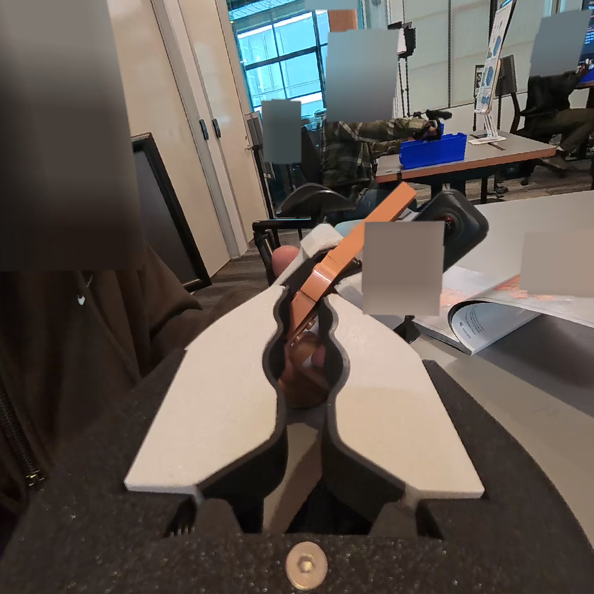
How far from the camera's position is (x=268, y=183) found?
3.740m

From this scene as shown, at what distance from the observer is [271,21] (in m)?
4.911

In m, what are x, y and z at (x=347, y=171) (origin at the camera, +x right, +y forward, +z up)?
(0.330, 2.301, 0.782)

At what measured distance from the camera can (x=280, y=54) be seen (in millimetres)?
5111

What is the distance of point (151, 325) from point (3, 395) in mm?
148

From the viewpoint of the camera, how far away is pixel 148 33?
2.662 metres

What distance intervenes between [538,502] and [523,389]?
0.217 meters

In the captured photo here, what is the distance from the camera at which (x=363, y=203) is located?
2158mm

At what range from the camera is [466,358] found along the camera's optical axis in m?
0.281

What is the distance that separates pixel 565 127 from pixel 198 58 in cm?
327.1

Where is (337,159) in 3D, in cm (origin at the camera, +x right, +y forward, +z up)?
(26.8, 233.3, 87.2)

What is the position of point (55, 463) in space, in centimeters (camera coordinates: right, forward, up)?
(-16.5, 24.0, -11.6)

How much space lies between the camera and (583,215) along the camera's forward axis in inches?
19.86

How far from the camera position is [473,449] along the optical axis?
69mm

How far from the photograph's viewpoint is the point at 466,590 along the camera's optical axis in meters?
0.045
